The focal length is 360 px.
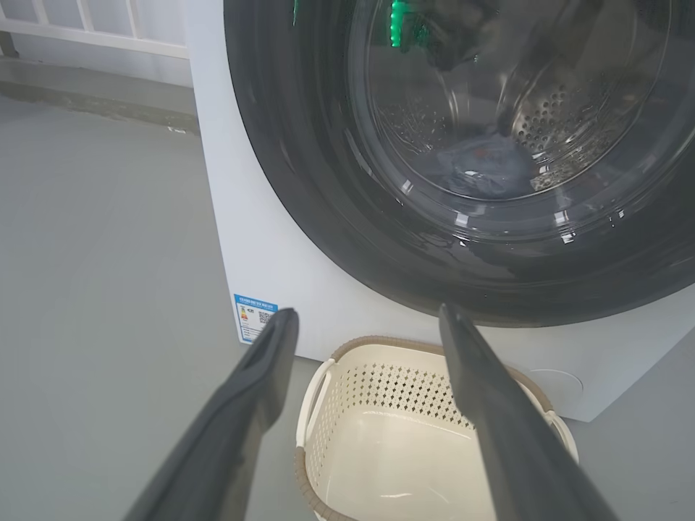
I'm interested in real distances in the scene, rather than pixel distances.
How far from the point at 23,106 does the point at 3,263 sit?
3.107ft

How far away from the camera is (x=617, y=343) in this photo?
0.405m

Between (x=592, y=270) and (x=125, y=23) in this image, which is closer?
(x=592, y=270)

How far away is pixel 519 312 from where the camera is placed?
14.05 inches

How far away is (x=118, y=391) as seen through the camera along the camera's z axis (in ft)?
1.777

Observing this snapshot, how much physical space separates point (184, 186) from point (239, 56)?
0.757 meters

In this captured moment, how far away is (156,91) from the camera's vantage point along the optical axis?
123.8 cm

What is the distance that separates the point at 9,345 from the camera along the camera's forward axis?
582 millimetres

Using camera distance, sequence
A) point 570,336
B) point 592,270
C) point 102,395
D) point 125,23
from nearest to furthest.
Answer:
point 592,270
point 570,336
point 102,395
point 125,23

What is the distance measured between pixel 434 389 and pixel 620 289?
28.4 cm

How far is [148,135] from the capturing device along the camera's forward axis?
1.192 meters

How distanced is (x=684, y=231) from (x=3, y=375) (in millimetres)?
854

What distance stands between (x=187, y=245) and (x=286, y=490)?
20.98 inches

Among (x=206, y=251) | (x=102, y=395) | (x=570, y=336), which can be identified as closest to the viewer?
(x=570, y=336)

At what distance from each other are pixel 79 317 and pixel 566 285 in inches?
28.98

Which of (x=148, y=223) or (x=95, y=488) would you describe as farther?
(x=148, y=223)

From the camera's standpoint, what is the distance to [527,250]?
1.108ft

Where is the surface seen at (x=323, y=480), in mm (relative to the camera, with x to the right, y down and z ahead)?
(-30, 284, 463)

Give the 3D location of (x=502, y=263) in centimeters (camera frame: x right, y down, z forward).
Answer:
(15.5, 0.3, 34.4)

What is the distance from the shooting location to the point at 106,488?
1.462 feet

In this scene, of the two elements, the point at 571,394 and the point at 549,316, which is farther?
the point at 571,394

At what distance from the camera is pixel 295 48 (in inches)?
11.15

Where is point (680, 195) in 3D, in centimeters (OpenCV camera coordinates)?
(26.8, -5.2, 25.5)
